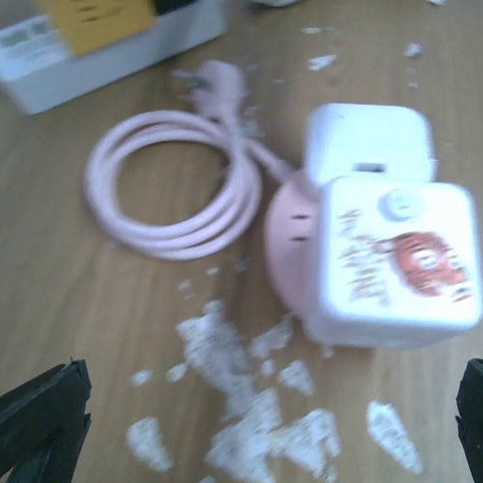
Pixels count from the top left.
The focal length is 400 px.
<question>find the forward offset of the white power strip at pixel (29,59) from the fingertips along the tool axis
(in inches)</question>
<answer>I'd say 8.3 in.</answer>
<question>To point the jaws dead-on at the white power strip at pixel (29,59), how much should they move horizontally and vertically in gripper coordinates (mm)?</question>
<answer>Shift 156 mm to the left and 72 mm up.</answer>
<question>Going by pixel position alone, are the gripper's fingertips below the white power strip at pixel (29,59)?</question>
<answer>Yes.</answer>
